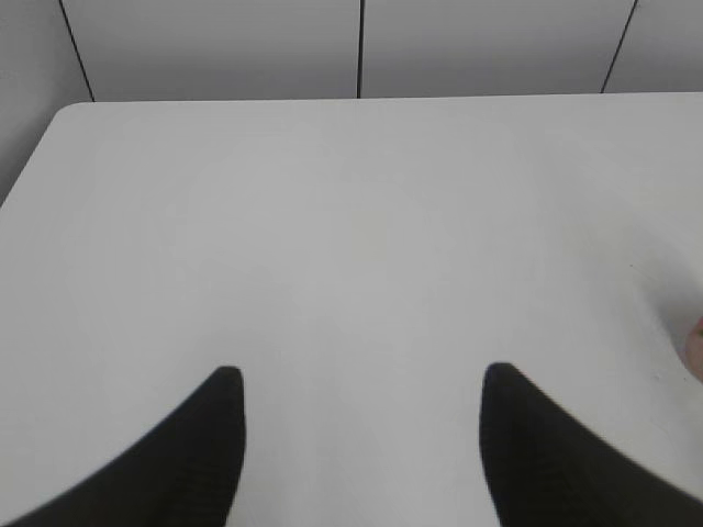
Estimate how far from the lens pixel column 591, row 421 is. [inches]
Roughly 15.5 inches from the viewpoint.
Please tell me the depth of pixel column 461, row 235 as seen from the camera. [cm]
It's about 51.9 centimeters away.
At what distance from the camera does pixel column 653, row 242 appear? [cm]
I'd say 52.8 centimeters.
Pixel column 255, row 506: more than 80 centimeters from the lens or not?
No
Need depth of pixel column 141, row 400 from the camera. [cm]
Its depth is about 39.7 centimeters.
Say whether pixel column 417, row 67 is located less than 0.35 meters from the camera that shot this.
No
